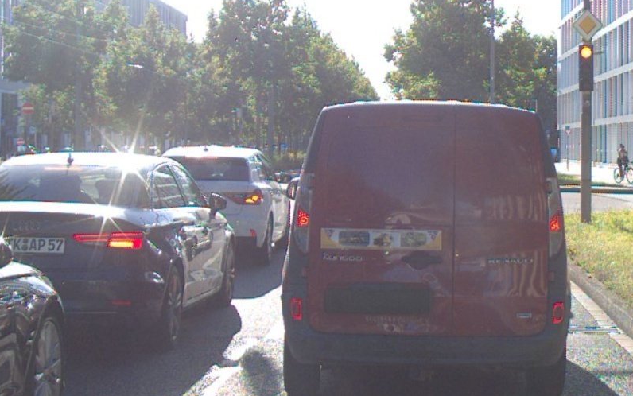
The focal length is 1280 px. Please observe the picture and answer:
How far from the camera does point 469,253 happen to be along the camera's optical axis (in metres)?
7.44

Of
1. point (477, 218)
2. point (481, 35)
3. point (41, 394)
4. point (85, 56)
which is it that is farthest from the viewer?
point (85, 56)

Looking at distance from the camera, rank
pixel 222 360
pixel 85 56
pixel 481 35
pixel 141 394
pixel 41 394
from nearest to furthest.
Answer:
pixel 41 394 → pixel 141 394 → pixel 222 360 → pixel 481 35 → pixel 85 56

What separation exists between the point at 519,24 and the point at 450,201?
62766mm

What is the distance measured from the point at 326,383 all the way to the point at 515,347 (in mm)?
1423

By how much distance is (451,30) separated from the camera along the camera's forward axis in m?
66.3

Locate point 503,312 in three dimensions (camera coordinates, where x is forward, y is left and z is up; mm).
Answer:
(7423, -1086, -639)

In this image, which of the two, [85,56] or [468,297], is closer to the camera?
[468,297]

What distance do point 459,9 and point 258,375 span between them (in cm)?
5984

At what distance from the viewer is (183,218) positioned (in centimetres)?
1008

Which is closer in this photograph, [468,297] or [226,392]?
[468,297]

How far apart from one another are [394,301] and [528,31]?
195 ft

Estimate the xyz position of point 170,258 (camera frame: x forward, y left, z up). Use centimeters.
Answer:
(944, 104, -41)

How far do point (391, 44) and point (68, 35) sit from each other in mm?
17761

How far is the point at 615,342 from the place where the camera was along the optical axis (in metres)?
10.4

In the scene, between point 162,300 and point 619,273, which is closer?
point 162,300

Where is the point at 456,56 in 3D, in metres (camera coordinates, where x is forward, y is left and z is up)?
(66.14, -7.24, 6.98)

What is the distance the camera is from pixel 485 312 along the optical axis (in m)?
7.41

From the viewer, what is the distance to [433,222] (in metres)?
7.42

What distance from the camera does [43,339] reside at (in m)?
6.61

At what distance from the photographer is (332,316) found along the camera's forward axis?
7520 mm

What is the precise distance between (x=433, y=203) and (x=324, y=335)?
3.12ft

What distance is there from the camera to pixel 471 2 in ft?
222
